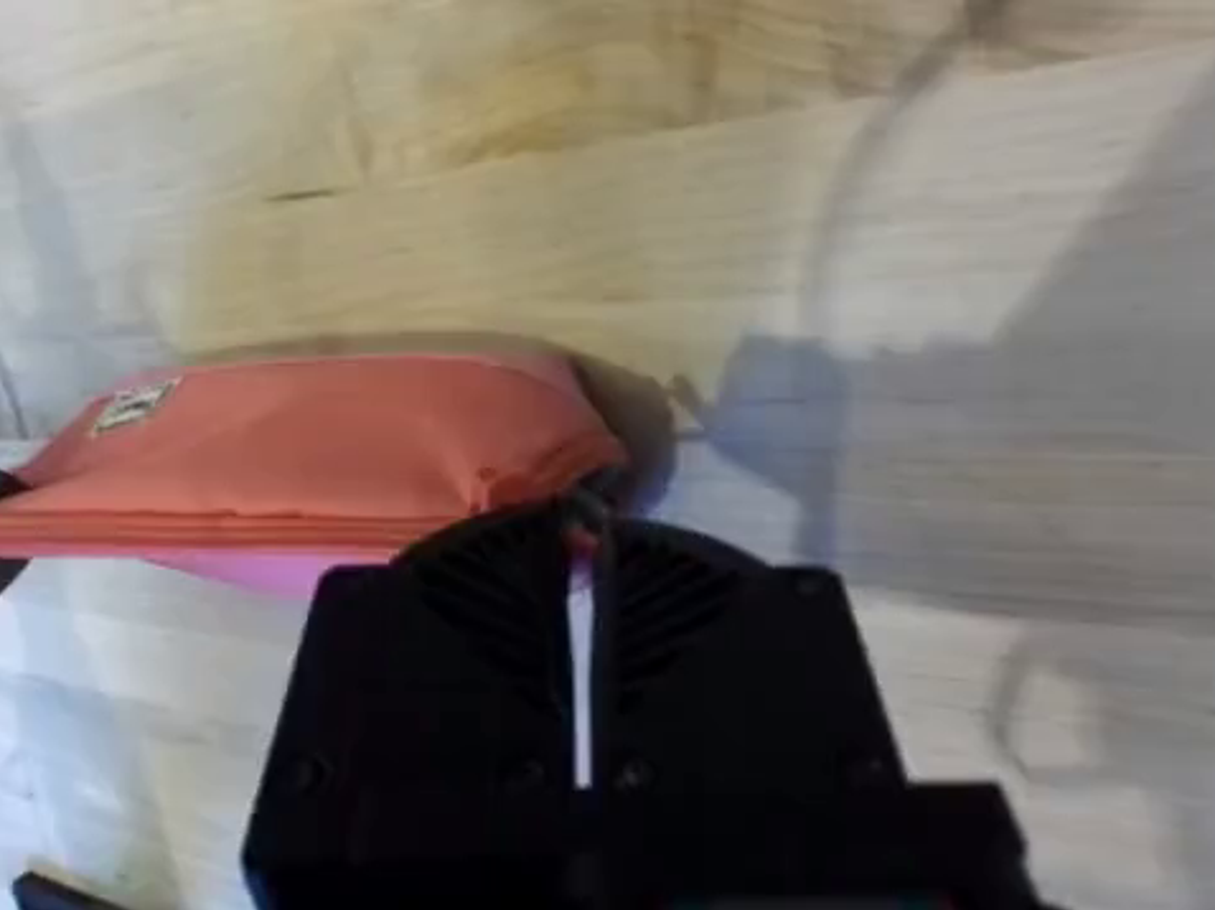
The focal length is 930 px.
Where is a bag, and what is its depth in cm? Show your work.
Pixel: (311, 446)
Edges: (16, 496), (627, 455)
Size in the image = sqrt((627 - 16)^2 + (496 - 455)^2) = 612 px
Actual size: about 18.4 cm
Distance from the camera = focal length * actual size / size in the image = 930 * 18.4 / 612 = 28.0 cm
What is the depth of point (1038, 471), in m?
0.235
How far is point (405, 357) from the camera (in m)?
0.298
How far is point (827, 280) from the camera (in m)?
0.246
